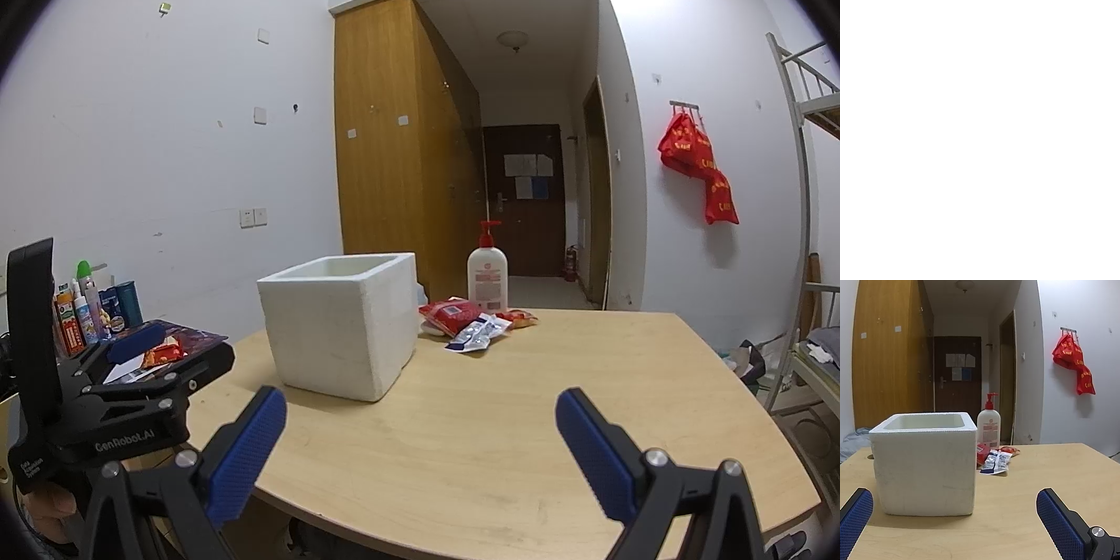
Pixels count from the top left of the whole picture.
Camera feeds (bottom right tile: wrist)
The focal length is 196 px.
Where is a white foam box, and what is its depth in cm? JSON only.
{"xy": [925, 465], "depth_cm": 31.0}
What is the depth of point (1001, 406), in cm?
327.9
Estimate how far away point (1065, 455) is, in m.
0.615
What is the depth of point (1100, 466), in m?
0.507
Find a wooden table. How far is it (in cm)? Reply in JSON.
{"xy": [984, 535], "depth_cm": 28.4}
